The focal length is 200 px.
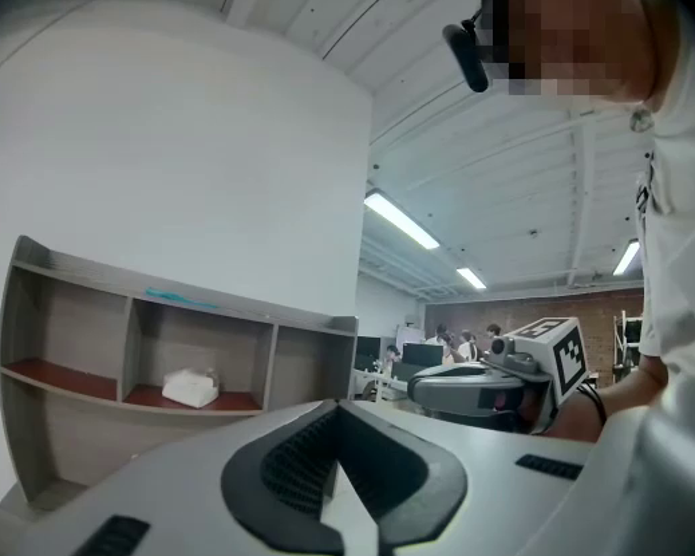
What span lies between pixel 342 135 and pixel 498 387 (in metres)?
1.128

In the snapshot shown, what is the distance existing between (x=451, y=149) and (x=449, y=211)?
3.061 ft

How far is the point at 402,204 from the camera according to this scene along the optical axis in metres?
2.441

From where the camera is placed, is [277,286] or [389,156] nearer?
[277,286]

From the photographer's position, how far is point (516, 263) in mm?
3149

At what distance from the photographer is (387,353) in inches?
131.99

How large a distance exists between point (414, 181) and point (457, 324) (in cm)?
411.6

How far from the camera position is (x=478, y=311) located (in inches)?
179.91

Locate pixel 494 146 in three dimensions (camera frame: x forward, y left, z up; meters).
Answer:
(1.403, -1.278, 1.156)

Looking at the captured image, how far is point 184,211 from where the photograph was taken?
0.449 meters

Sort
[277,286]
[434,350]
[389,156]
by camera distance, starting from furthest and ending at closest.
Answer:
[434,350], [389,156], [277,286]

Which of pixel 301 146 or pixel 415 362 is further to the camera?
pixel 415 362

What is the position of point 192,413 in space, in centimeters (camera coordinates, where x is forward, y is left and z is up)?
(28.8, 31.3, -27.0)

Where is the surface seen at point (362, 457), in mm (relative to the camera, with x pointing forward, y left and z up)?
(68, -8, -77)

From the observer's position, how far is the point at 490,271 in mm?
3706

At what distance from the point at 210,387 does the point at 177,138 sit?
28.59 inches

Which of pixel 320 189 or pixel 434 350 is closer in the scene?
pixel 320 189

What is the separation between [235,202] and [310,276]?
13.23 inches

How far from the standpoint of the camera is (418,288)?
506.1 cm

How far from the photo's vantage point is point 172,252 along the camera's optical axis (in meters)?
0.418

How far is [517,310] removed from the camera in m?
3.953

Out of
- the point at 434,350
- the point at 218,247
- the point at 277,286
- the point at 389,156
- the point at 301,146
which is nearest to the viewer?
the point at 218,247

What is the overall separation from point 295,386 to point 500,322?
5246 millimetres
